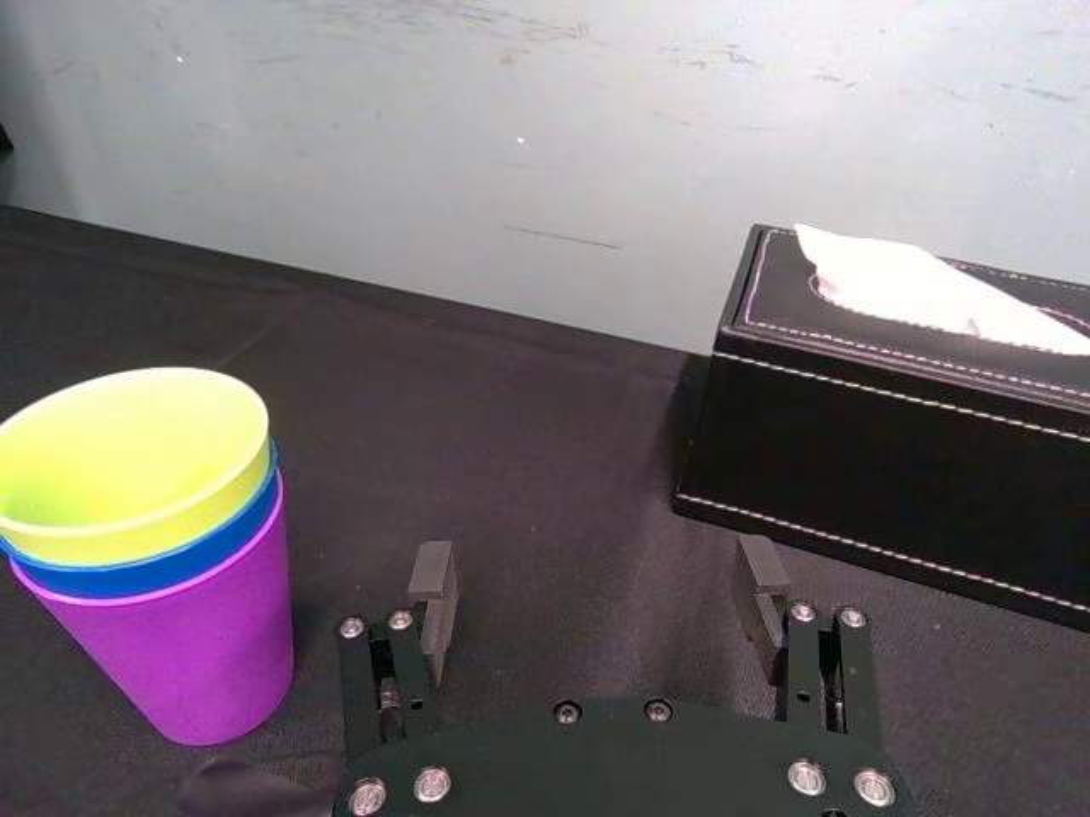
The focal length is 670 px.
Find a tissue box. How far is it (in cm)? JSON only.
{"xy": [913, 451], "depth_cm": 24.9}
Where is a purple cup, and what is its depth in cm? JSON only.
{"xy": [198, 651], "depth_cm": 17.0}
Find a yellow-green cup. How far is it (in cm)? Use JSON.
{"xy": [123, 467], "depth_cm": 18.9}
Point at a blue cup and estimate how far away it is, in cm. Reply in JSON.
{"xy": [138, 577], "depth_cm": 14.8}
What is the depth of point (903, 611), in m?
0.268
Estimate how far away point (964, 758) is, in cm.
22.0
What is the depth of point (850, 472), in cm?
26.2
